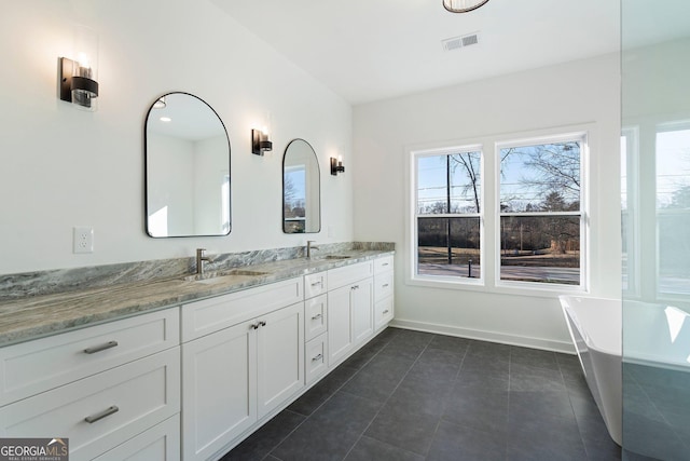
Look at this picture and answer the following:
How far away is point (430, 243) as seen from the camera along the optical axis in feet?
12.8

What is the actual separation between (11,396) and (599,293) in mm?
4001

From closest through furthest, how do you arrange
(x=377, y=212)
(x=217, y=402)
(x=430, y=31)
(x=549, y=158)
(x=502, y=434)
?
1. (x=217, y=402)
2. (x=502, y=434)
3. (x=430, y=31)
4. (x=549, y=158)
5. (x=377, y=212)

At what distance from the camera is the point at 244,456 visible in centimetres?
173

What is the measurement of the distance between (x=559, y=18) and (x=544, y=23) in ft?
0.30

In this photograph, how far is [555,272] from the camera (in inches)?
131

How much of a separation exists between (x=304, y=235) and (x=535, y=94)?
277cm

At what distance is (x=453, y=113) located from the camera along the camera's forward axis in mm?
3650

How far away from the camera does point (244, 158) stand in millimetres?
2543

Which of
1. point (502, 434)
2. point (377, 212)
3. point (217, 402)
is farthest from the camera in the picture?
point (377, 212)

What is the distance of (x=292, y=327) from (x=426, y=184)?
2.56 meters

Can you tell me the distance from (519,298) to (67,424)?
3.60 meters

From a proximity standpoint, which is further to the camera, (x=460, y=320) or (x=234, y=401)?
(x=460, y=320)

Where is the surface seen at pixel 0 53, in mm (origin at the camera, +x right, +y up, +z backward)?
(-1439, 739, -1331)

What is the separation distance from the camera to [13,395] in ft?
3.11

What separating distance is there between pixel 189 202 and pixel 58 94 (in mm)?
818

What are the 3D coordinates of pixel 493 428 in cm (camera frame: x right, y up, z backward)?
(92, -122, -198)

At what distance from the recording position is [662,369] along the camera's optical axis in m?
1.38

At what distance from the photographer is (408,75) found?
337 cm

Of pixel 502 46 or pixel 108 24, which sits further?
pixel 502 46

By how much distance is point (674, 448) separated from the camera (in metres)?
1.32

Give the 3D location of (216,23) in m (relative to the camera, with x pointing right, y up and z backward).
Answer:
(-0.93, 1.50, -2.31)

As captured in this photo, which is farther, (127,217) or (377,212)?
(377,212)
